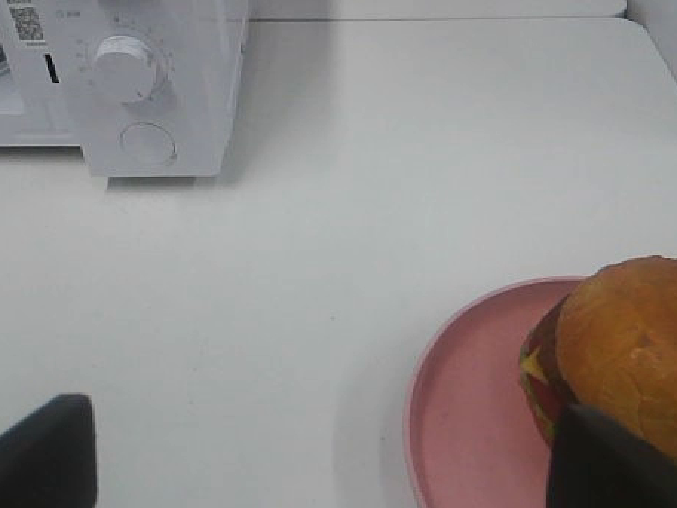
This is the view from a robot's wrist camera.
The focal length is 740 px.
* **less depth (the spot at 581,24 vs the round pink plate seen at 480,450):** The round pink plate seen at 480,450.
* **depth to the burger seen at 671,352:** 297 millimetres.
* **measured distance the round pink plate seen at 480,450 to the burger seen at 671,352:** 117 millimetres.
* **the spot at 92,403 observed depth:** 407 millimetres.
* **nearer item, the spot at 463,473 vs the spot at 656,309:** The spot at 656,309.
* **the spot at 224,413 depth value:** 403 millimetres.
